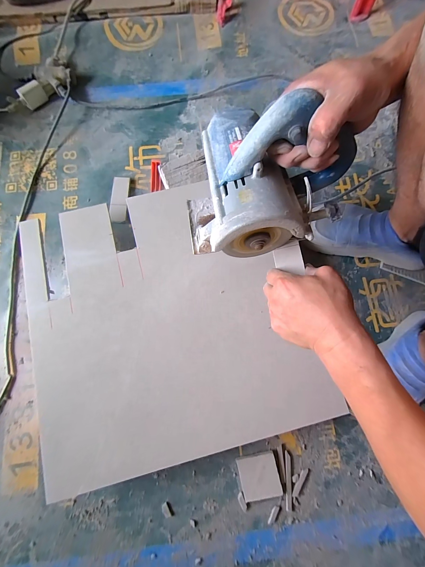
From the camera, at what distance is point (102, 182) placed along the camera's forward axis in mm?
519

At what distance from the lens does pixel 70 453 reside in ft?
1.19

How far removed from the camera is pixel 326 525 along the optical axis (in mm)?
403

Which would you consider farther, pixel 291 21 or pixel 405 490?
pixel 291 21

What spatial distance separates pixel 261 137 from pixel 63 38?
0.77 meters

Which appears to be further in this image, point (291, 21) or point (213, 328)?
point (291, 21)

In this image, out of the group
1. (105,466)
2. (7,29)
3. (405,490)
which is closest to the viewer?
(405,490)

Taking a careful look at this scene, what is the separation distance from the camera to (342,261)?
0.50 metres

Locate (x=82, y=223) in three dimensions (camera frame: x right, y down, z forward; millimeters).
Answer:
(-258, -120, 447)

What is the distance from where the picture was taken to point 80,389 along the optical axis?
38.6 cm

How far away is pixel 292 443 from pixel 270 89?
0.84 m

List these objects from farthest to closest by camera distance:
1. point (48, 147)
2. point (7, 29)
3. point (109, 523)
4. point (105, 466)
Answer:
point (7, 29) → point (48, 147) → point (109, 523) → point (105, 466)

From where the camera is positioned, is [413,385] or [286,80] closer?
[413,385]

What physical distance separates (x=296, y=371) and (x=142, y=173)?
543 mm

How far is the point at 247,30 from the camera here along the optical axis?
624 millimetres

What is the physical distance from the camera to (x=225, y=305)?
1.394ft

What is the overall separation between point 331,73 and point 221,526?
25.91 inches

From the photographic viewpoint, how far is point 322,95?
204mm

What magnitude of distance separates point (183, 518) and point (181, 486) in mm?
47

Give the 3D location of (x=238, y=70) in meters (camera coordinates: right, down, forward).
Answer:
(0.070, -0.568, 0.601)

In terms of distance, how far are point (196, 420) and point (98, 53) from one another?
2.998 ft

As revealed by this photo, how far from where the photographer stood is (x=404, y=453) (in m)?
0.20

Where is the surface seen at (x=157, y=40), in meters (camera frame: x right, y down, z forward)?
(-0.149, -0.659, 0.610)
